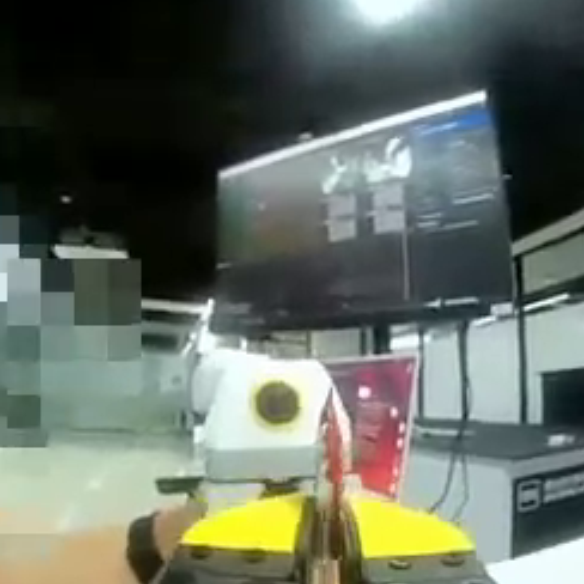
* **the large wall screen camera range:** 84.6 cm
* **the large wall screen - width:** 34.2 cm
